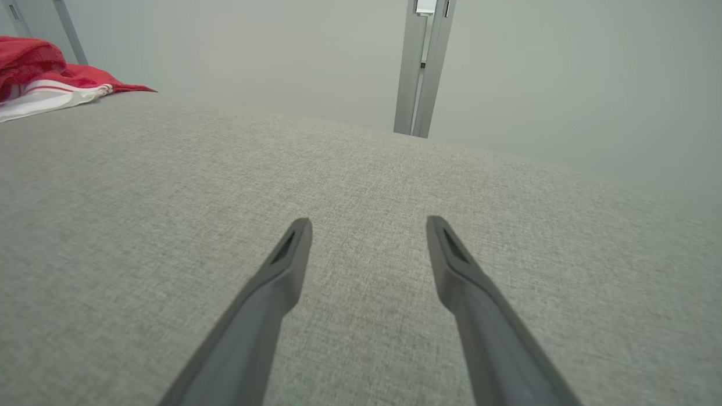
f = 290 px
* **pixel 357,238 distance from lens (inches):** 6.2
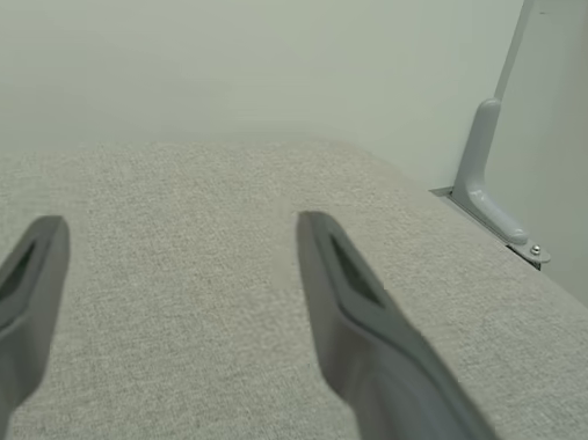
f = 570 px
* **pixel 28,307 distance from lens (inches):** 3.1
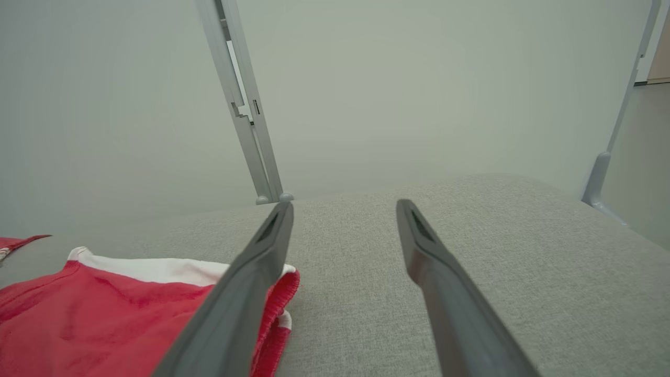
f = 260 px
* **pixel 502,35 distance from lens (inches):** 22.7
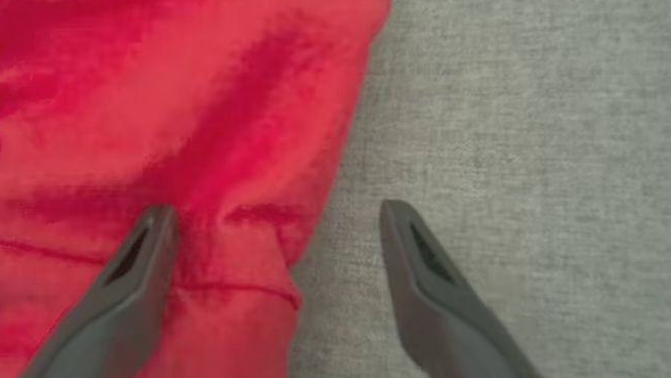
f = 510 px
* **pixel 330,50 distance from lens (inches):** 4.5
